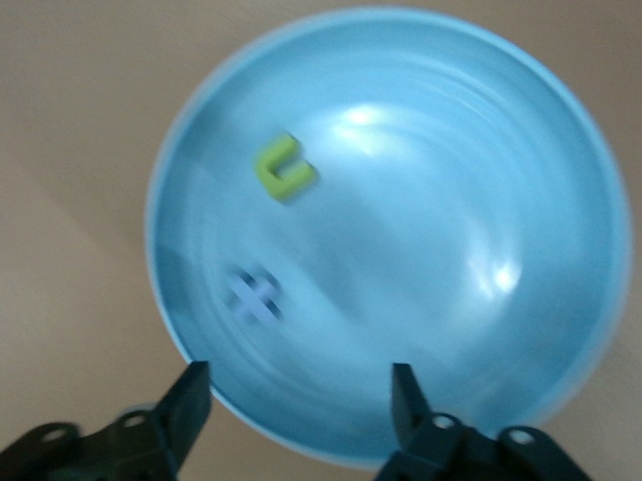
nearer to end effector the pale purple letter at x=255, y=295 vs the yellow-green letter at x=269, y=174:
The pale purple letter
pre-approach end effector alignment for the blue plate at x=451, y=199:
Right by 6.7 cm and up by 8.1 cm
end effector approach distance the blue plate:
1.6 cm
